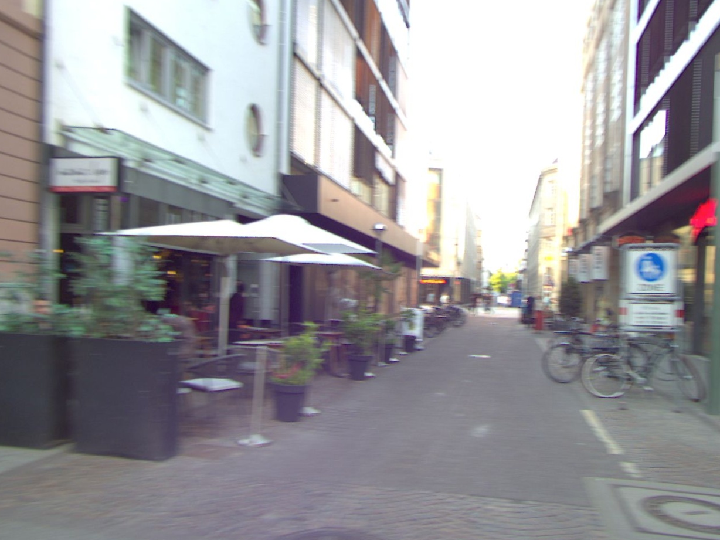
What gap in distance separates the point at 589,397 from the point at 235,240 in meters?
5.92

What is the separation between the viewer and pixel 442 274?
239ft

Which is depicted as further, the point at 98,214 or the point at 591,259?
the point at 591,259

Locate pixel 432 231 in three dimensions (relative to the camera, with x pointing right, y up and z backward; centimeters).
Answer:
(908, 456, -7184)

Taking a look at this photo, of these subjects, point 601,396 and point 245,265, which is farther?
point 245,265

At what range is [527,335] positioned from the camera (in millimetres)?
20915

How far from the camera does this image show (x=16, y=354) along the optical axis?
5.21 m

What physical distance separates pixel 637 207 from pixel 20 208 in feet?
51.7

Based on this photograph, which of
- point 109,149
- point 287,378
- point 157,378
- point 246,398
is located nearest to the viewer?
point 157,378

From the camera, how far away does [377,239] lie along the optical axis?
18.7 m

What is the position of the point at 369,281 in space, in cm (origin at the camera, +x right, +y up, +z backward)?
(30, -38, -1853)

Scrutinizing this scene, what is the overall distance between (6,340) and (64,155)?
3.89 m

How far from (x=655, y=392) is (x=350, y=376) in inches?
186

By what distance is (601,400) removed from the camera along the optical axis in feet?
25.7

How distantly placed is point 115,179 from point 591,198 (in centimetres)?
3135

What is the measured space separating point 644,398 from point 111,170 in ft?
26.2

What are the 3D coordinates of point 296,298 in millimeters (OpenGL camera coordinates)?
(-2058, -893, -18767)

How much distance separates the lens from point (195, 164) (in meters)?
12.4

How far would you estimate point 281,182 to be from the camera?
16427mm

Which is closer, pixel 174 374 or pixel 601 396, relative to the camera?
pixel 174 374

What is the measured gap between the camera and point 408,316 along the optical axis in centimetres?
1625

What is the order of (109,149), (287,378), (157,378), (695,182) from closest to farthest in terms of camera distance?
(157,378) < (287,378) < (109,149) < (695,182)

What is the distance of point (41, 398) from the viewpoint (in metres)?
5.09
